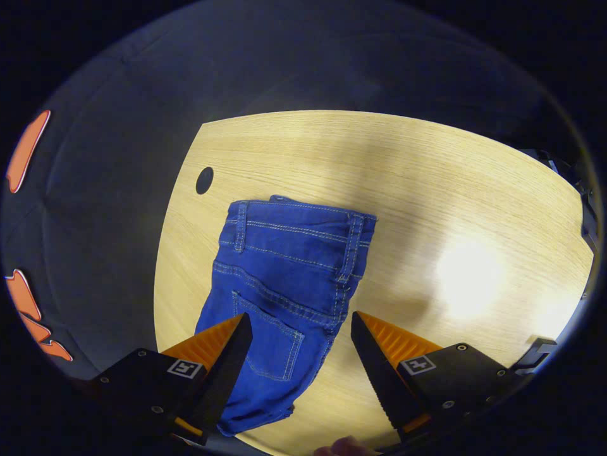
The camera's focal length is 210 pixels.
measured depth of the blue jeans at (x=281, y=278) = 18 centimeters
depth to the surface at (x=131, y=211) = 28 centimeters
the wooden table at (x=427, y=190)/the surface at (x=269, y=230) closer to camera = the wooden table at (x=427, y=190)
